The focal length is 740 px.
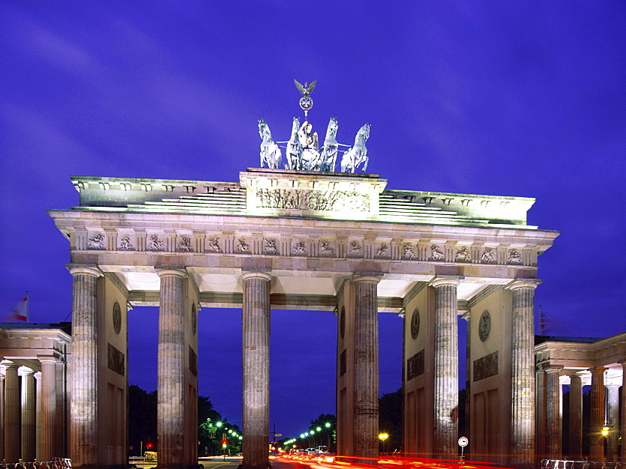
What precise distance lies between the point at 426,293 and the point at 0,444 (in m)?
29.5

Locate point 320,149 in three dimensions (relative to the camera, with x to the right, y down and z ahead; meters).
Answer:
(0.52, -5.88, 50.85)

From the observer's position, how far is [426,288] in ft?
168

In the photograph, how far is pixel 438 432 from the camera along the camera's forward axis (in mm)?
46661

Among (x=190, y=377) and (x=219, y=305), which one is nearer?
(x=190, y=377)

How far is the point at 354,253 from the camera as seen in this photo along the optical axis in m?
48.0

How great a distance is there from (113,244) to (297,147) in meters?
13.9

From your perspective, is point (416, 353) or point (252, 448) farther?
point (416, 353)

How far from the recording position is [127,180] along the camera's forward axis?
48686 millimetres

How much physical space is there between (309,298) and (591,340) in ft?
74.0

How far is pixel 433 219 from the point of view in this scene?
49.7m

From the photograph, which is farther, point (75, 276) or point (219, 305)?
point (219, 305)

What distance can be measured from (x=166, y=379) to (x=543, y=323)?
36634 mm

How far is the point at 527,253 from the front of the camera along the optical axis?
161 ft

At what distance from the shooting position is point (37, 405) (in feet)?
189

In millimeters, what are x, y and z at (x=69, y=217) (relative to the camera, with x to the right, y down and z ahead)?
(-15046, -1042, 45499)

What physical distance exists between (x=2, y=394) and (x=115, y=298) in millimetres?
17631

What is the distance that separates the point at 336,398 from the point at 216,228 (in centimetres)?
1889

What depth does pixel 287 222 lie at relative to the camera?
4689 centimetres

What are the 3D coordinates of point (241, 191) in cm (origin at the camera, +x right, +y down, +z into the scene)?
(-476, -288, 4920)

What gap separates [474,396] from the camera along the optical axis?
57384 millimetres
